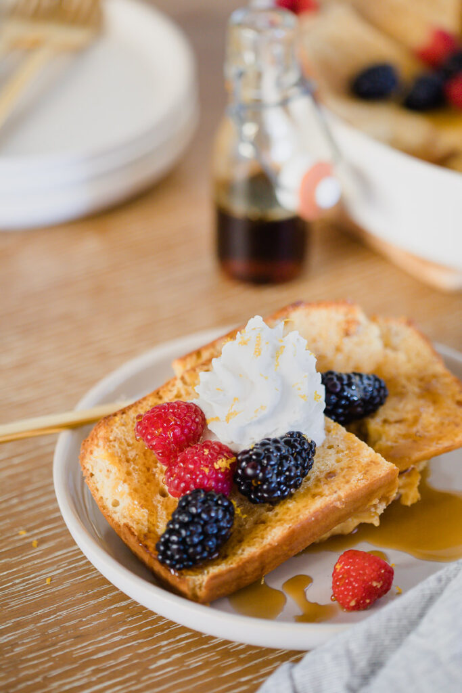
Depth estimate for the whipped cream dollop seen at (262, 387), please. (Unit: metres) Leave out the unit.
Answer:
0.388
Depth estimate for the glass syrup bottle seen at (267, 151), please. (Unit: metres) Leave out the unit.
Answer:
0.530
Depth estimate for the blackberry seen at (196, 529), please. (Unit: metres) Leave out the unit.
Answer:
0.361
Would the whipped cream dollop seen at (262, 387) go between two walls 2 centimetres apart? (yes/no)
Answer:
no
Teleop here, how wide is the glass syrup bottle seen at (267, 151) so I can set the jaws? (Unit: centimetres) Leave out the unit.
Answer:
5.8
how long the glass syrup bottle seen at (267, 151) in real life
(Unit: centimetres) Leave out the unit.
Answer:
13.1
